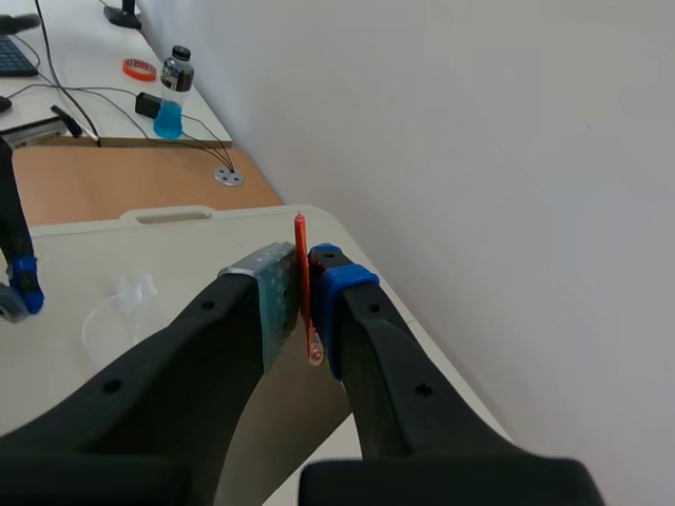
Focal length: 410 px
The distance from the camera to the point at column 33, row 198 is 75.6 centimetres.
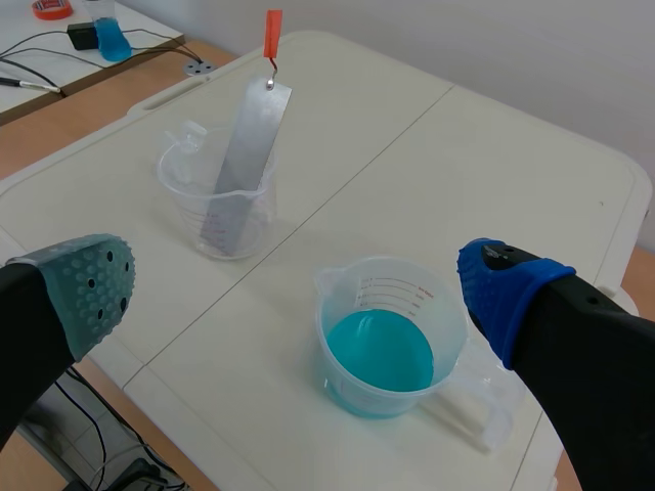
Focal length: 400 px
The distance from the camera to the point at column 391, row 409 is 25.8 centimetres.
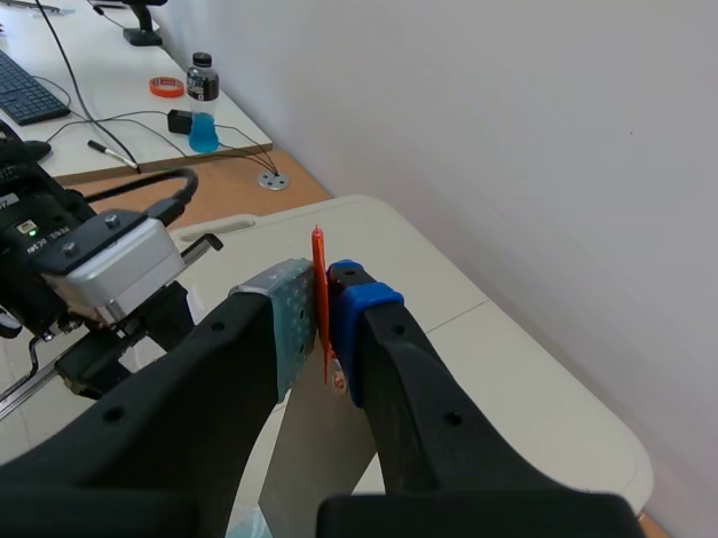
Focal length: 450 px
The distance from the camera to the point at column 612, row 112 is 55.2 centimetres.
